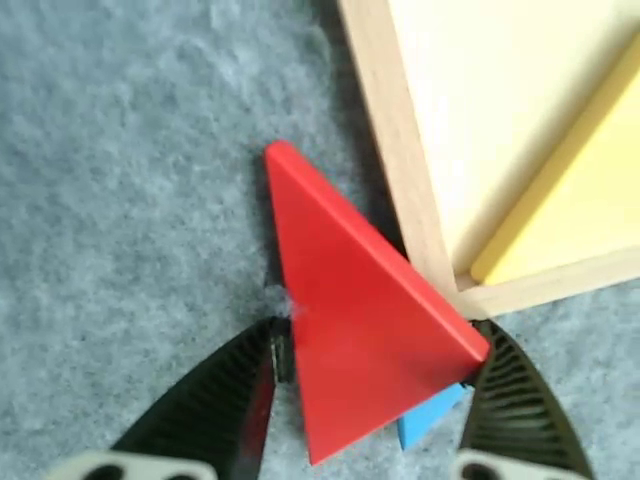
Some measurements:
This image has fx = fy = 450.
What's the camera depth reading for the spot at pixel x=118, y=57, in metres? Leave out the unit.
Answer:
0.097
What's the camera depth reading for the spot at pixel x=482, y=58, in metres? Leave out the unit.
Answer:
0.098
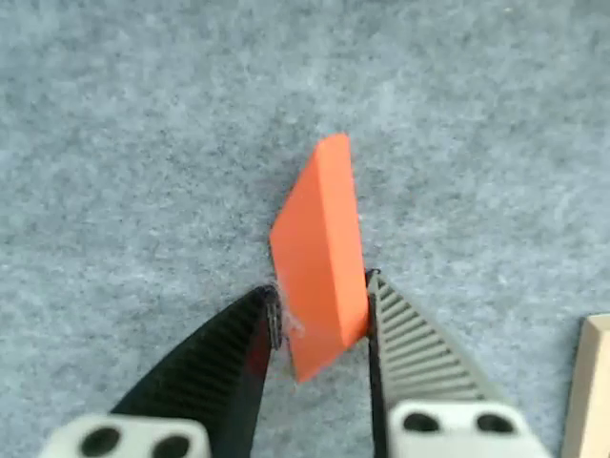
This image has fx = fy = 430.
What's the camera depth reading for the spot at pixel x=555, y=309, in metres? Leave out the unit.
Answer:
0.125
What's the camera depth reading for the spot at pixel x=463, y=361, in metres? Leave out the unit.
Answer:
0.090
